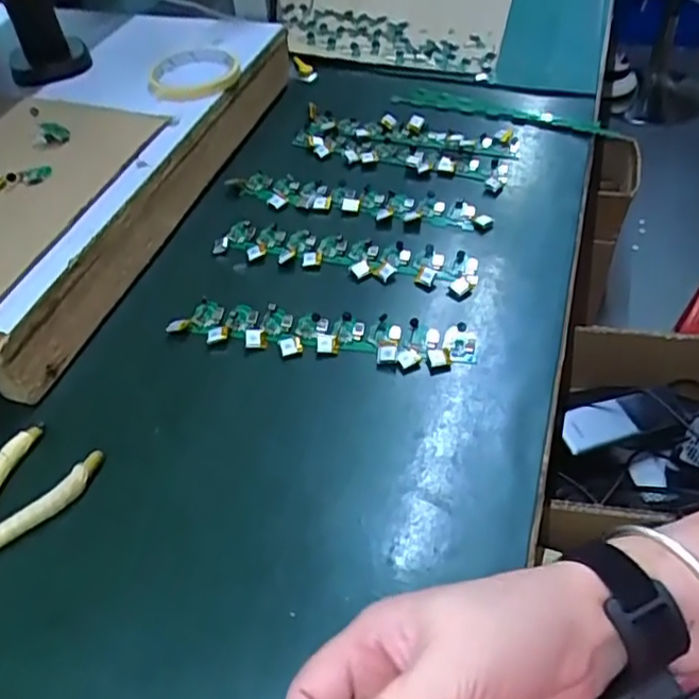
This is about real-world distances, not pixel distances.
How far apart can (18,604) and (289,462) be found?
0.578 feet

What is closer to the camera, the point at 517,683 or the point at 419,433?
the point at 517,683

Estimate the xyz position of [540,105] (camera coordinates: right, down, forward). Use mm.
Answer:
(216, -276, 742)

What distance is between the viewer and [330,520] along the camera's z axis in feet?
1.34

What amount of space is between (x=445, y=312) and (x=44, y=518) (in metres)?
0.32

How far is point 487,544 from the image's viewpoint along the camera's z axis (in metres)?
0.39

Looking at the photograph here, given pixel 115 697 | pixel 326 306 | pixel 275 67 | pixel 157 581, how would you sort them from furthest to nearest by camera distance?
pixel 275 67, pixel 326 306, pixel 157 581, pixel 115 697

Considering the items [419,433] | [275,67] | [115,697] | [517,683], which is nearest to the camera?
[517,683]

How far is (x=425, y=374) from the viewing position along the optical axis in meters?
0.48

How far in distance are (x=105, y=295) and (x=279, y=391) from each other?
0.17 m

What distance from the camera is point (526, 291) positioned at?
1.758 feet

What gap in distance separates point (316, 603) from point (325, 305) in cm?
23.3

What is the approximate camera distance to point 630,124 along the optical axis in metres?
2.17

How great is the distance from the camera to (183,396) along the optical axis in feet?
1.56

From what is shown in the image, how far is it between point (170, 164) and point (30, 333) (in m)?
0.21

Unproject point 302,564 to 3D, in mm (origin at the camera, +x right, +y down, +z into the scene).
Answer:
(-28, 127, 387)

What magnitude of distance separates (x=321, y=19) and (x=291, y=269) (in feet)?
1.77

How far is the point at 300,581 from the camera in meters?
0.38

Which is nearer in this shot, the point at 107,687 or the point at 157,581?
the point at 107,687

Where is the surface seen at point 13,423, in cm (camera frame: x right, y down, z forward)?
(-23.2, 5.1, 45.3)

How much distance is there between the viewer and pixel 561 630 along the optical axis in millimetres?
261

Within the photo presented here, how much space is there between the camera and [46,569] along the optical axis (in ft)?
1.26
